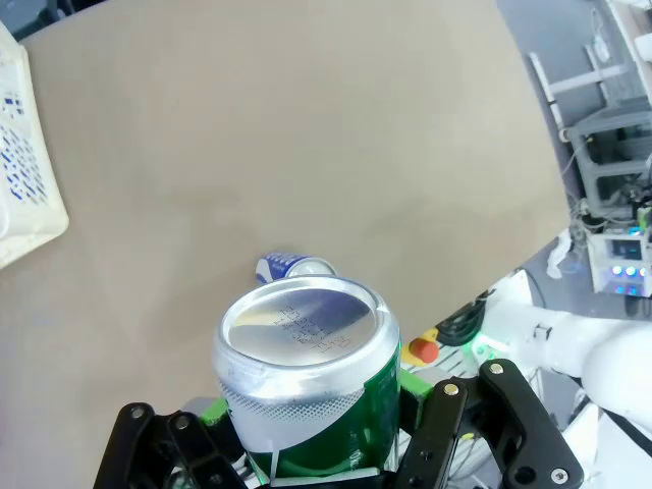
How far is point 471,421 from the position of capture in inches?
4.01

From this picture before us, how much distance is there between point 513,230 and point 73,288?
668mm

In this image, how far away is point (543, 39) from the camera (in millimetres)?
2120

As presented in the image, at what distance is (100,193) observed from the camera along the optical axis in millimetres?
363

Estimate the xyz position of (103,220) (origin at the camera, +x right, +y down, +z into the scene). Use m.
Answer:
(-0.253, -0.034, 0.366)

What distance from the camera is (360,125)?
47.6cm

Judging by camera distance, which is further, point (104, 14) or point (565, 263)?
point (565, 263)

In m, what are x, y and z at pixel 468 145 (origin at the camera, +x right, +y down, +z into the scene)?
(0.227, -0.169, 0.547)

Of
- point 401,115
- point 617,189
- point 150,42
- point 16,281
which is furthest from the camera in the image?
point 617,189

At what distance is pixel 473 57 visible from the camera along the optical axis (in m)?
0.551

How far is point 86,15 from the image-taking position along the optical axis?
332 mm

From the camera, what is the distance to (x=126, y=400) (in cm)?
38.0

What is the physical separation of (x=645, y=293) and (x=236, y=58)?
295.0 cm

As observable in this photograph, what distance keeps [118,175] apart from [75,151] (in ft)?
0.211

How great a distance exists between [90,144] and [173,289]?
19.9cm

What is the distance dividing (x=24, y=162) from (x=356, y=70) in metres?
0.425

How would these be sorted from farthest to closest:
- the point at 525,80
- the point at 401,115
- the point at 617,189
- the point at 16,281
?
the point at 617,189, the point at 525,80, the point at 401,115, the point at 16,281

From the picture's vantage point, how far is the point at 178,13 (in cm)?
37.8

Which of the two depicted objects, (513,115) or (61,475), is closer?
(61,475)

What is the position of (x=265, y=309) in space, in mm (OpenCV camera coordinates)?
(-18, 18, 110)

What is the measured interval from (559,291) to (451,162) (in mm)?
2144

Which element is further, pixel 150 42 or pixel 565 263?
pixel 565 263

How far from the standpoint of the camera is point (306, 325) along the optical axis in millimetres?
103
